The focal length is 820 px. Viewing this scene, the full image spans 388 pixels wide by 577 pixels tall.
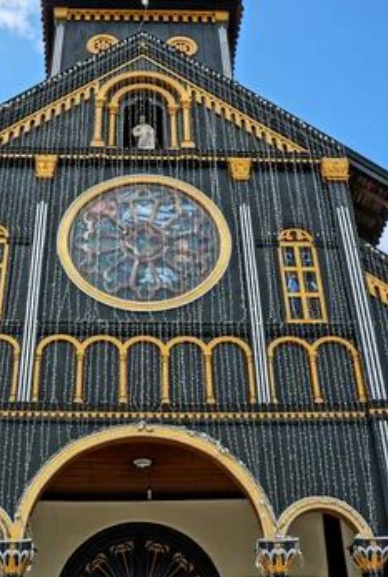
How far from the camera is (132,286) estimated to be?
48.9 feet

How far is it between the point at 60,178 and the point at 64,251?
1.86 metres

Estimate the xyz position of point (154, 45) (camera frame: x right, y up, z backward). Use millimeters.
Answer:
(-916, 5579, -18749)

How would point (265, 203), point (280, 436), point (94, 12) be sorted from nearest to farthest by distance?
point (280, 436) → point (265, 203) → point (94, 12)

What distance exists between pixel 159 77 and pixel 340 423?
29.4 ft

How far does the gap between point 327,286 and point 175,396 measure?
143 inches

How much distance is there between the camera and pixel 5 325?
552 inches

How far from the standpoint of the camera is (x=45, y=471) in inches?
496

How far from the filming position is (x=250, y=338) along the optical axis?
14.3 m

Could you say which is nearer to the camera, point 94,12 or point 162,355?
point 162,355

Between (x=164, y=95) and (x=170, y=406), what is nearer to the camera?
(x=170, y=406)

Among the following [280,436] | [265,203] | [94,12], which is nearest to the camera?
[280,436]

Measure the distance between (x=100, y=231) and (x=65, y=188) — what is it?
1.23 meters

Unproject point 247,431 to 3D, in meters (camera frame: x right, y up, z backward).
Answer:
(0.85, -2.30, -13.32)

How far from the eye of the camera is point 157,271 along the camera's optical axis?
15.2 m

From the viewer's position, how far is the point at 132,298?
1472 centimetres

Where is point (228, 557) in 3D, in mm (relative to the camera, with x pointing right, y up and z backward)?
(638, -4972, -15333)

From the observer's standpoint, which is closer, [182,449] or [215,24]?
[182,449]

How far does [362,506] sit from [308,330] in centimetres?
317

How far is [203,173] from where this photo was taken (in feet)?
54.5

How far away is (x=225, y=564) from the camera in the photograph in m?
15.3

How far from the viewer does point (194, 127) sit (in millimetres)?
17450

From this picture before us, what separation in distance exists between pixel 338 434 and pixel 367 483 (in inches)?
33.8
